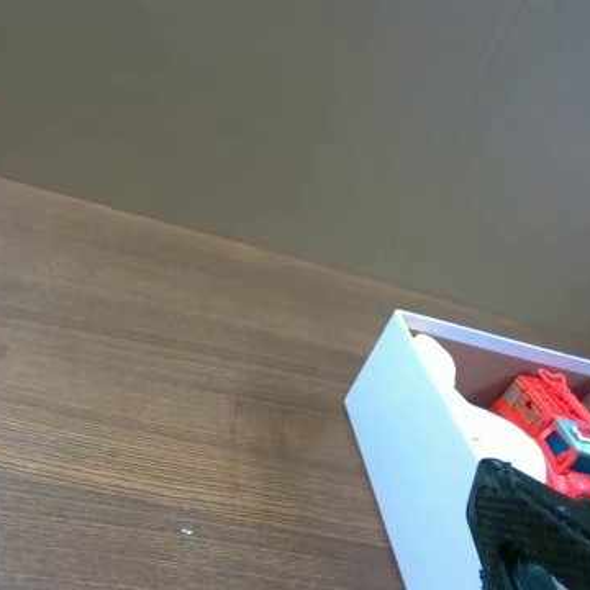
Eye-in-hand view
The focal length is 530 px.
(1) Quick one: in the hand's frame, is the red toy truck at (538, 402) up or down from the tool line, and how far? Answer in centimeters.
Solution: Down by 16.6 cm
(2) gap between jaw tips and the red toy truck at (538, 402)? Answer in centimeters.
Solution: About 37.4 cm
